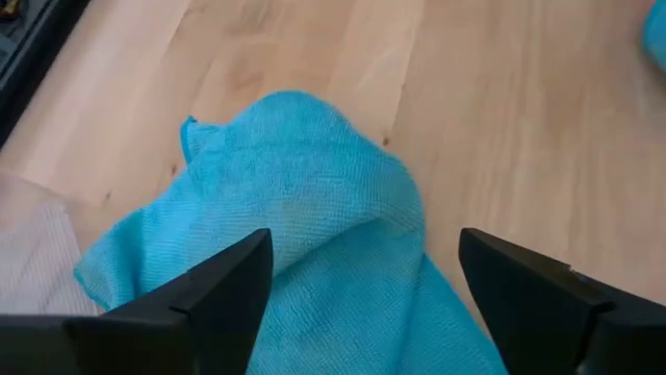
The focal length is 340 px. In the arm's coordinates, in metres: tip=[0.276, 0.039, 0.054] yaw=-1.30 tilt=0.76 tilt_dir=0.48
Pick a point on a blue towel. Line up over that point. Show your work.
Blue towel: pixel (287, 175)
Spot straight below the gripper: (379, 272)
Error right in the picture ≈ -0.036 m
Error up in the picture ≈ 0.039 m
Picture right, in the arm's axes = (cos(yaw), sin(yaw)) = (cos(-1.30), sin(-1.30)) = (0.267, -0.964)
Picture up, in the arm's axes = (-sin(yaw), cos(yaw)) = (0.964, 0.267)
Move = error right · picture right + error up · picture up = -0.036 · (0.267, -0.964) + 0.039 · (0.964, 0.267) = (0.028, 0.045) m
Target = tip + move = (0.276, 0.039) + (0.028, 0.045) = (0.304, 0.084) m
Length of the move = √(0.028² + 0.045²) = 0.053 m
Lined up before moving (within 0.02 m)? 0.053 ≥ 0.02, so no
